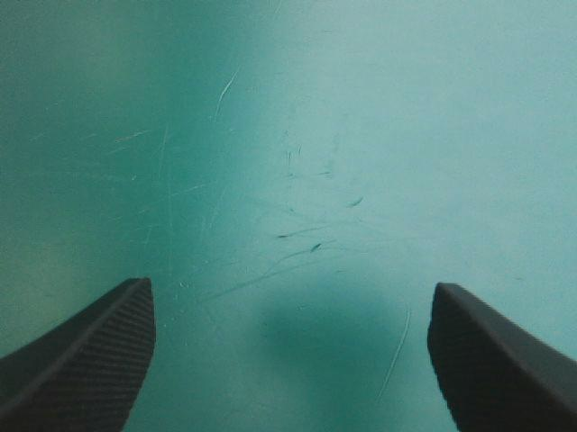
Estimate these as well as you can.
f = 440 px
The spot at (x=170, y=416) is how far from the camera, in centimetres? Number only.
23.6
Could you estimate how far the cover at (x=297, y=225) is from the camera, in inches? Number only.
9.8
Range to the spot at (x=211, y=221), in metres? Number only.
0.254
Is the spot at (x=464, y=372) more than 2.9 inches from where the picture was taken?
yes
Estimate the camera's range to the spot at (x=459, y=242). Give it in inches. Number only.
9.4
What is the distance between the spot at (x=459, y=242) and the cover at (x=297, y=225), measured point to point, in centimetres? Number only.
8.7
